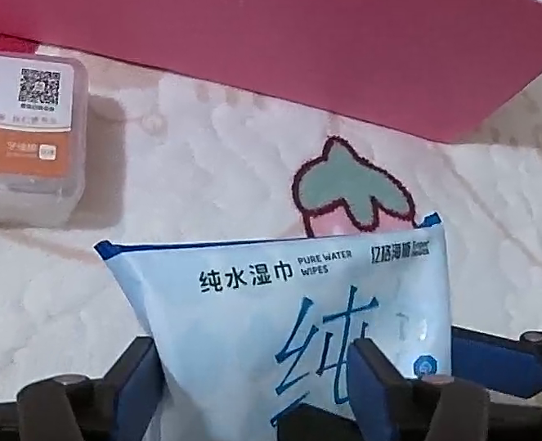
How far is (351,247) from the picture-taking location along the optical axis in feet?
0.569

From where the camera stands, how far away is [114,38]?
0.787 ft

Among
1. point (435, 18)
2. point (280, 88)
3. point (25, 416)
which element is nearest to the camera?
point (25, 416)

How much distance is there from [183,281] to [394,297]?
6.7 cm

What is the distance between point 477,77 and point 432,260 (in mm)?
110

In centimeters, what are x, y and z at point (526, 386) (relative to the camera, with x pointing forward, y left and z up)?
(18.6, -8.5, -5.5)

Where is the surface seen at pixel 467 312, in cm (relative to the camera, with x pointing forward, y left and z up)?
(26.6, -8.9, -4.2)

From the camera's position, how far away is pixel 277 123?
274 millimetres

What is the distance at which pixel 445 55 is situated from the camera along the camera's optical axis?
24.5 centimetres

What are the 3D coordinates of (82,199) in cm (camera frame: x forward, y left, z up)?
(22.3, 7.1, 0.8)

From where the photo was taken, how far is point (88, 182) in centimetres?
22.7

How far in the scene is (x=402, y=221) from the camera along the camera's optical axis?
0.902 feet

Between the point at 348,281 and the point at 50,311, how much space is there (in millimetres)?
101

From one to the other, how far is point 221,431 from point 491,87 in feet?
0.652

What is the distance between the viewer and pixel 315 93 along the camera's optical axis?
27.4 centimetres

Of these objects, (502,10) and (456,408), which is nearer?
(456,408)

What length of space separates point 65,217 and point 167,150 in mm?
56

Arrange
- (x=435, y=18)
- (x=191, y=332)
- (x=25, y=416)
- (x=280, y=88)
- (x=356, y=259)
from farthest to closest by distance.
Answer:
1. (x=280, y=88)
2. (x=435, y=18)
3. (x=356, y=259)
4. (x=191, y=332)
5. (x=25, y=416)

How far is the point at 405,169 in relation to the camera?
0.952 ft

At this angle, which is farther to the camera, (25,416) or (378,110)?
(378,110)

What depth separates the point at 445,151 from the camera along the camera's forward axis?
308 millimetres

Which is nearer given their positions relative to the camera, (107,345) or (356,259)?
(356,259)

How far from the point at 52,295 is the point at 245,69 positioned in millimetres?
125
